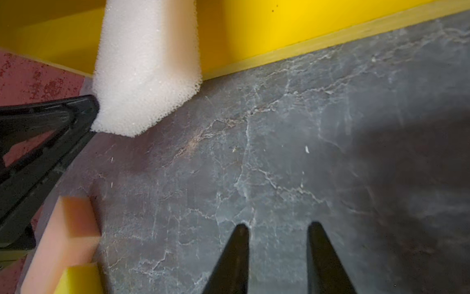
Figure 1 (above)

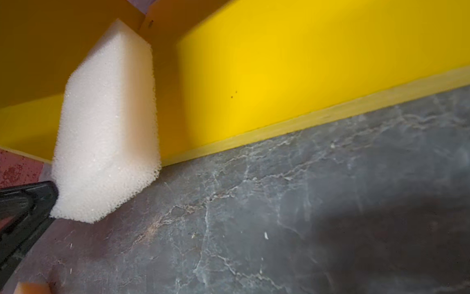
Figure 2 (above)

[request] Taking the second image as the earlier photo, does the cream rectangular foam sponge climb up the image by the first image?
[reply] yes
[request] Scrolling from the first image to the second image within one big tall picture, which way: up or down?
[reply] up
